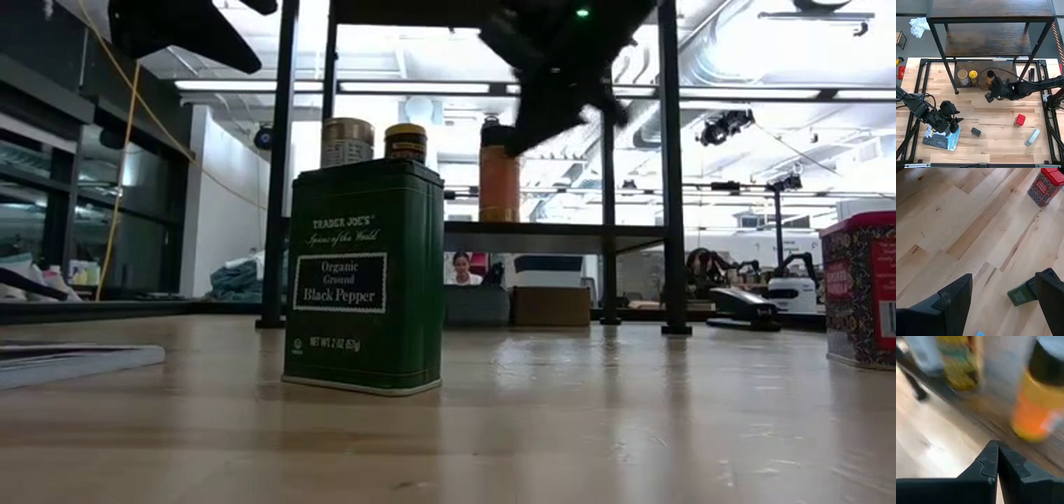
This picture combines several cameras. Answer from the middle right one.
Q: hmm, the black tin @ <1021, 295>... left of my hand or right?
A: Going by the photo, right.
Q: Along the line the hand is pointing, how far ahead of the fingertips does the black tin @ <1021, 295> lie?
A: About 11.4cm.
